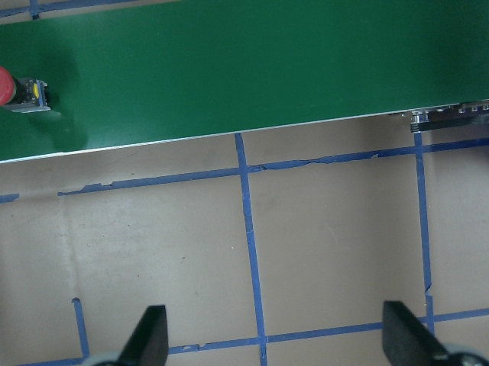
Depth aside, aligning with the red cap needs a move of 239 mm left and 132 mm up.
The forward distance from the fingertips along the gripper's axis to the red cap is 191 mm.
